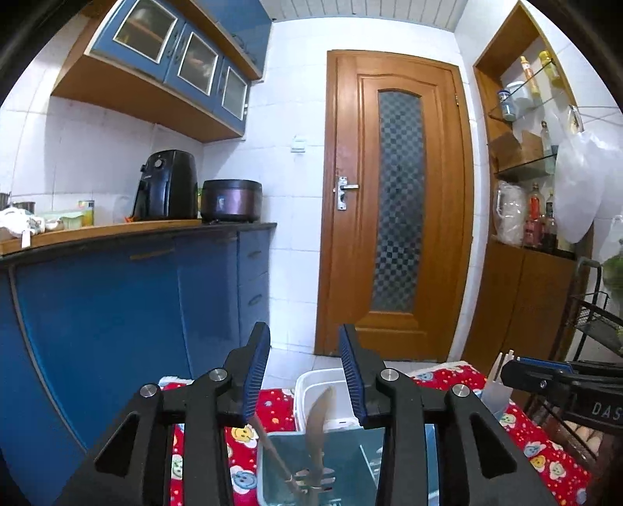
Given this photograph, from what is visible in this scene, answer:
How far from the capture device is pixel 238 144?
1292 mm

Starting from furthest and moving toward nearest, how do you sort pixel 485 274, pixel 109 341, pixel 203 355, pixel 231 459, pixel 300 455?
pixel 485 274 > pixel 203 355 > pixel 109 341 > pixel 231 459 > pixel 300 455

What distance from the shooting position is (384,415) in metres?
0.06

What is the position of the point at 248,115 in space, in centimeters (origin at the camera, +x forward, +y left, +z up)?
(124.4, 35.9, 93.2)

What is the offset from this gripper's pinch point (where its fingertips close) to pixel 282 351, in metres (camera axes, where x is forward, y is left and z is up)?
(1.325, 0.151, -0.500)

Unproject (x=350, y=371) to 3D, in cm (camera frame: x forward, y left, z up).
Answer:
(9.0, -1.8, -4.2)

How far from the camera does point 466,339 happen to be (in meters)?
1.16

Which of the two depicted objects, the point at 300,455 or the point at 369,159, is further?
the point at 369,159

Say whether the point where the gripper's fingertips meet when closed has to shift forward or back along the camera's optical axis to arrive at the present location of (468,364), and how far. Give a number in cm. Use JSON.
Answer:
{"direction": "forward", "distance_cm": 23.9}

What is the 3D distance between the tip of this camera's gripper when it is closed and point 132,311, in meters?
0.52

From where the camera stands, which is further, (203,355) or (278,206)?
(278,206)

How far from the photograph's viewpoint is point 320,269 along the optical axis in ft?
4.32

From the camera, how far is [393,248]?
1.23m

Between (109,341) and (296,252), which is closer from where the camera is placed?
(109,341)

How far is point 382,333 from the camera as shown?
51.70 inches

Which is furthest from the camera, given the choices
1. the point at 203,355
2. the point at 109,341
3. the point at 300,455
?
the point at 203,355

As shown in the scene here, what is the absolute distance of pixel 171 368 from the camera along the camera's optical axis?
576mm

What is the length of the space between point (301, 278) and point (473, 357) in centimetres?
108.0

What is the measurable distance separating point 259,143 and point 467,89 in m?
1.38

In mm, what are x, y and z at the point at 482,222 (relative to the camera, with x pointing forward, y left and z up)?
(1077, -989, 250)

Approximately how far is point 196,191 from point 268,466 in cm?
98.6

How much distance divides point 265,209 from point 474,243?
1.22m

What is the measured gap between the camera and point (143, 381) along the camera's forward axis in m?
0.46

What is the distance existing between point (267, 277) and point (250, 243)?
12.96 inches

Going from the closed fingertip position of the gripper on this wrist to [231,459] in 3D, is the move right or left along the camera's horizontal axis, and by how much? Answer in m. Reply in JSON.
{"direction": "left", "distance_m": 0.086}

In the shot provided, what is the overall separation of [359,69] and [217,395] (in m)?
1.60

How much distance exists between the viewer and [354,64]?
104.7 cm
